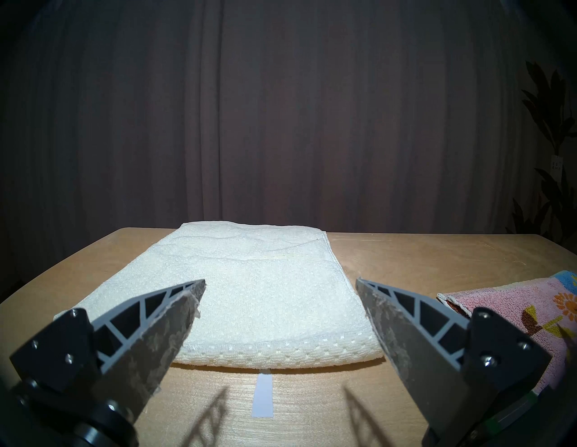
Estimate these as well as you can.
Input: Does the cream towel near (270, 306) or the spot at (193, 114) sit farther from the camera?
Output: The spot at (193, 114) is the farther one.
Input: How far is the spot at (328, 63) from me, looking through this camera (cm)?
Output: 84.3 cm from the camera.
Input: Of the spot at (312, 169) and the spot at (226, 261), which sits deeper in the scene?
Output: I'd go with the spot at (312, 169).
